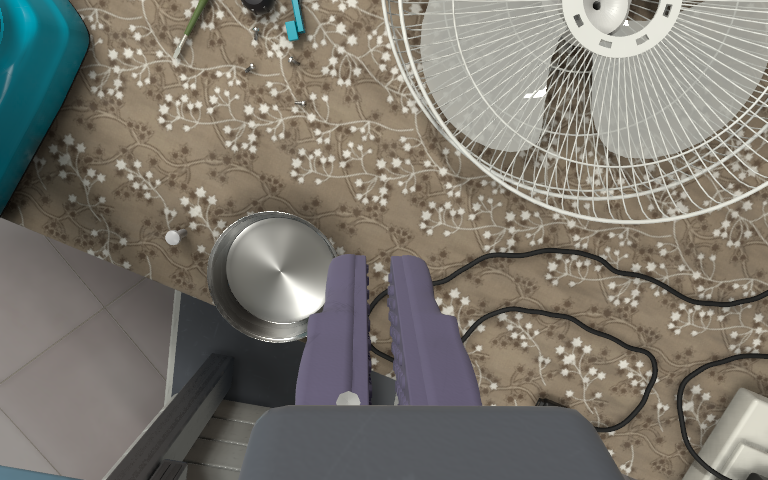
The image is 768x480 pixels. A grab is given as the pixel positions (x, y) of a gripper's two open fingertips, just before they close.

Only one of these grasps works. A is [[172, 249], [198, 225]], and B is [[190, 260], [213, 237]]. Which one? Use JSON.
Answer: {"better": "A", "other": "misses"}

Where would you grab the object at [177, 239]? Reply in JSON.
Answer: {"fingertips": [[173, 219], [189, 248]]}

